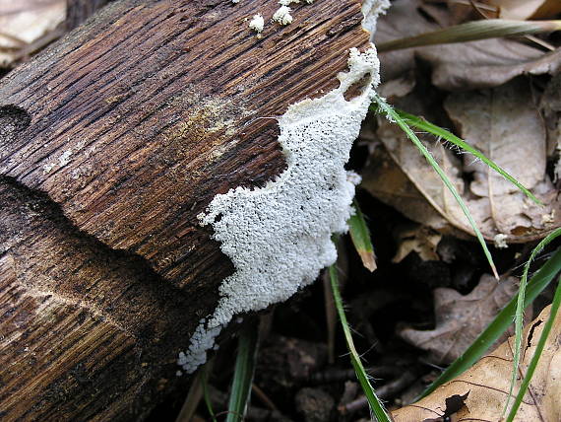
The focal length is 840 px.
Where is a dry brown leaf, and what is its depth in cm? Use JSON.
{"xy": [498, 142], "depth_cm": 28.8}
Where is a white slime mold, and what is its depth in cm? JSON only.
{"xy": [287, 209], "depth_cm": 23.9}
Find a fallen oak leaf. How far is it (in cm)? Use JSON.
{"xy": [461, 317], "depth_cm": 27.6}
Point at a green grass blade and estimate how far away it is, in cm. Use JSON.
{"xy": [439, 171], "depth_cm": 24.1}
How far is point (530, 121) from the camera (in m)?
0.288
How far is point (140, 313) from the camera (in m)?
0.232
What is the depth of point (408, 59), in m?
0.300
